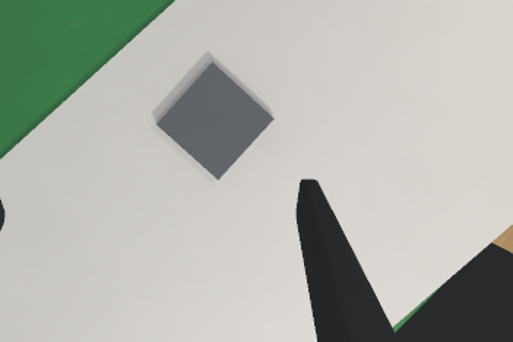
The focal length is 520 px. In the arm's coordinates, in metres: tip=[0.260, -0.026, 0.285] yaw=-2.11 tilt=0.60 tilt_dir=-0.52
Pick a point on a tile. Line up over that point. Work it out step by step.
Tile: at (215, 120)
Where the gripper would land if lowered vertically: (199, 128)
Gap right in the picture ≈ 0.013 m
Gap up in the picture ≈ 0.005 m
Picture right, in the arm's axes = (cos(yaw), sin(yaw)) = (cos(-2.11), sin(-2.11)) = (-0.513, -0.858)
Picture up, in the arm's axes = (-sin(yaw), cos(yaw)) = (0.858, -0.513)
Move = gap right · picture right + gap up · picture up = 0.013 · (-0.513, -0.858) + 0.005 · (0.858, -0.513) = (-0.002, -0.014) m
New position = tip + move = (0.260, -0.026) + (-0.002, -0.014) = (0.258, -0.040) m
Distance to move = √((-0.002)² + (-0.014)²) = 0.014 m
Lined up already (within 0.02 m)? 0.014 < 0.02, so yes
